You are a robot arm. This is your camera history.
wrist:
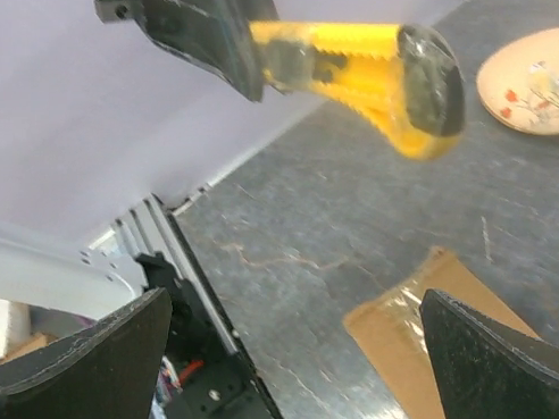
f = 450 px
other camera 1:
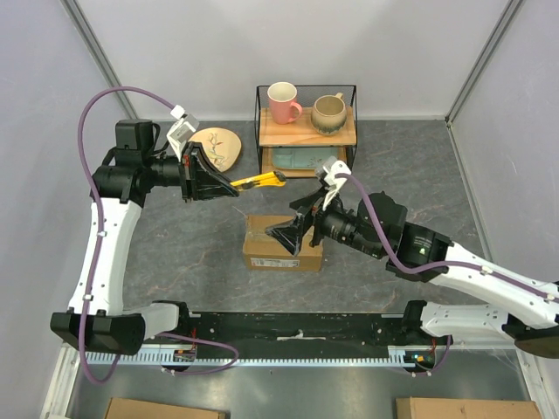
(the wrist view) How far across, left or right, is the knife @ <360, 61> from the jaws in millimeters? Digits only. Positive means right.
20
